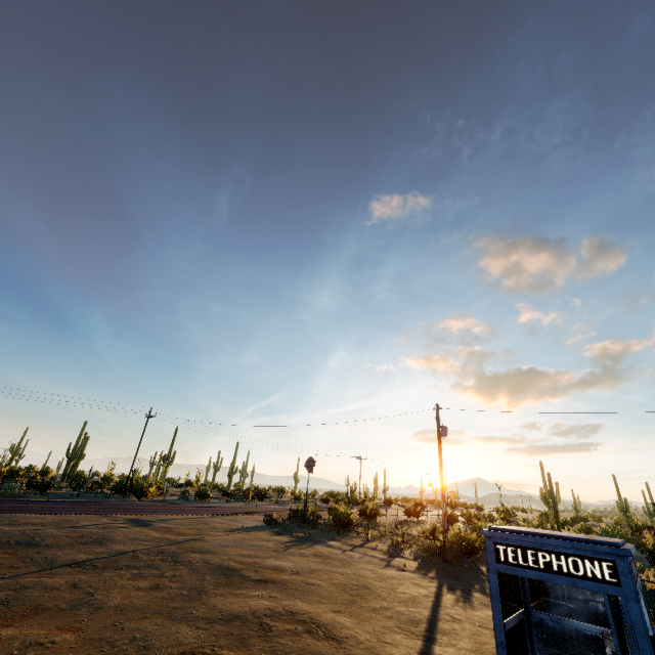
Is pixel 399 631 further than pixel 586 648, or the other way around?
pixel 399 631

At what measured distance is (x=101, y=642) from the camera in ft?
20.0

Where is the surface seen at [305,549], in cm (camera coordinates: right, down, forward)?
(-105, 1057, 1562)

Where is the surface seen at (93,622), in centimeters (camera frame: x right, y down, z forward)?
(-487, 615, 682)

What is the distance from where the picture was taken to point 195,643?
629 centimetres

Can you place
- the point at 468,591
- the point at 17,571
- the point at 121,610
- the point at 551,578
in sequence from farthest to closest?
1. the point at 468,591
2. the point at 17,571
3. the point at 121,610
4. the point at 551,578

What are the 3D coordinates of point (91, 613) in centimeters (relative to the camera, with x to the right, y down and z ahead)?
(-521, 631, 723)

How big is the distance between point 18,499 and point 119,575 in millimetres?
20145

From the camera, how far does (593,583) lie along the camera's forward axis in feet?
7.88

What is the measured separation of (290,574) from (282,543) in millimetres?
5576

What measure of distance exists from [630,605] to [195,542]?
53.6ft

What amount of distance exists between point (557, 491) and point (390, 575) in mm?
40466

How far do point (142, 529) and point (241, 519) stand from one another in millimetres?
9167

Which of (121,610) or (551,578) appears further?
(121,610)

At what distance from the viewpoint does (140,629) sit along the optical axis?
261 inches

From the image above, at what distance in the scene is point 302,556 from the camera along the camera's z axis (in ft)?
47.2

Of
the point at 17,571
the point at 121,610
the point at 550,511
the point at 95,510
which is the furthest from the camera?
the point at 550,511

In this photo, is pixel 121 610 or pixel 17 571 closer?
pixel 121 610

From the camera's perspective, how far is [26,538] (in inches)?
486

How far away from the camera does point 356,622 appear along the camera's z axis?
7.99 metres

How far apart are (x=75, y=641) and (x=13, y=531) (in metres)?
10.7

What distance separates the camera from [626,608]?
2.26 m

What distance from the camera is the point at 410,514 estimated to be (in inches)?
1503
